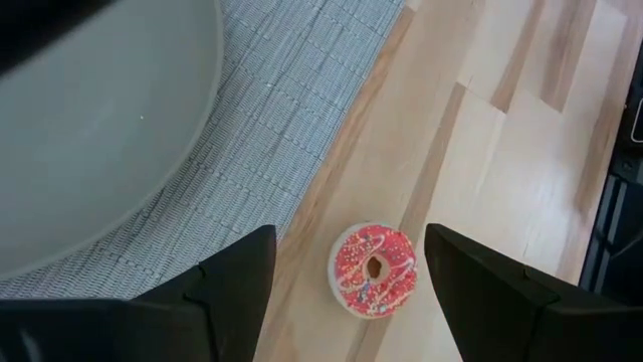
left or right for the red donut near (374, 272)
right
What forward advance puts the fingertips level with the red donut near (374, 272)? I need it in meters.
around 0.046 meters
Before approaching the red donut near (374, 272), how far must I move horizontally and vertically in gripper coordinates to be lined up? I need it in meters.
right: 0.016 meters; down: 0.044 meters
